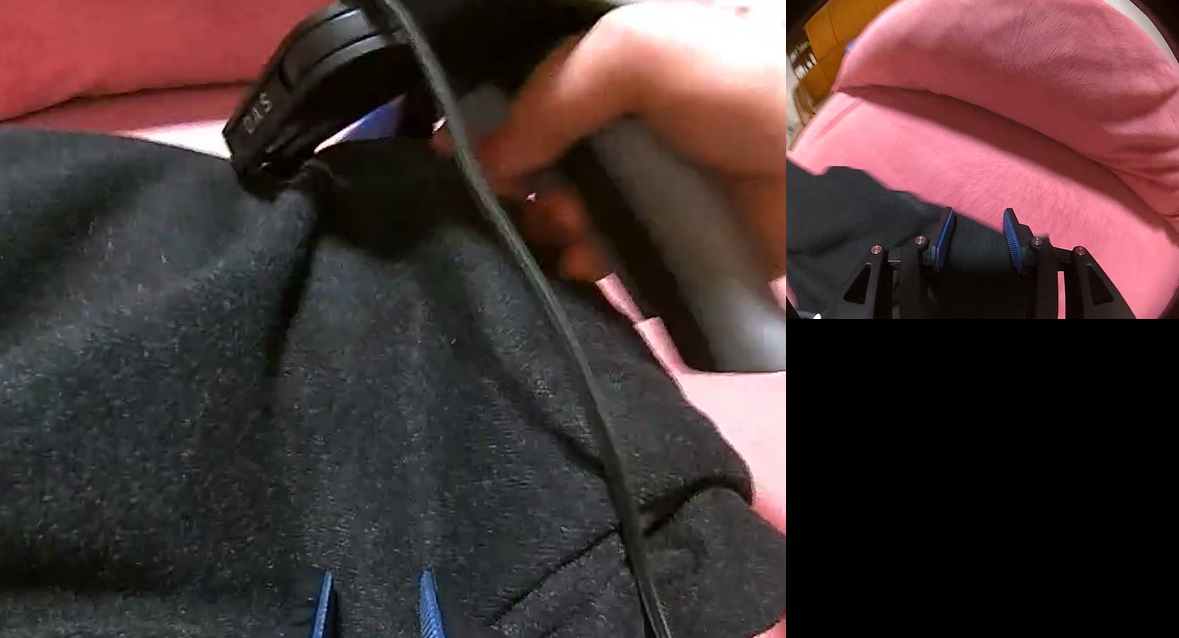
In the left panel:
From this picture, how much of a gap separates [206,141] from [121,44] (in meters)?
0.094

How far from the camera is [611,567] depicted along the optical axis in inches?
4.47

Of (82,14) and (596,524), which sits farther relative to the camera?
(82,14)

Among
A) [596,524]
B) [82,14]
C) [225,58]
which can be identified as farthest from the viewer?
[225,58]

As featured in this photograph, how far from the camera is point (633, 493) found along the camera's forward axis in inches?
4.61

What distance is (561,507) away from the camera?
4.72 inches

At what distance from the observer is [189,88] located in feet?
1.150

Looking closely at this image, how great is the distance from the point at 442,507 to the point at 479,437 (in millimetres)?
19

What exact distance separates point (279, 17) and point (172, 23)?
2.65 inches

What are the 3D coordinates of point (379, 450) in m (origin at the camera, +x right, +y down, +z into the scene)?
(-0.004, 0.033, 0.135)

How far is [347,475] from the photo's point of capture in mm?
131

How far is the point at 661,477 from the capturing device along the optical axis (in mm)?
121

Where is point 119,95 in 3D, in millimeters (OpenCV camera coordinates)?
(-188, -170, 335)

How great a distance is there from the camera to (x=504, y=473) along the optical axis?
0.127 m

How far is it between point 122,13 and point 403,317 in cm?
28.2

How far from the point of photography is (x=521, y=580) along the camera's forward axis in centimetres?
11.3

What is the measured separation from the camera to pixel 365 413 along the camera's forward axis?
140 millimetres

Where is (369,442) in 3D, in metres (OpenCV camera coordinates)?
(-0.006, 0.031, 0.136)

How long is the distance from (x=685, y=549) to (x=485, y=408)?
65 millimetres

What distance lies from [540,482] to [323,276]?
0.286 ft

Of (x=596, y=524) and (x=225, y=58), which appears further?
(x=225, y=58)

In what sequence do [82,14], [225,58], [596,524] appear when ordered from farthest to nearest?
[225,58] > [82,14] > [596,524]
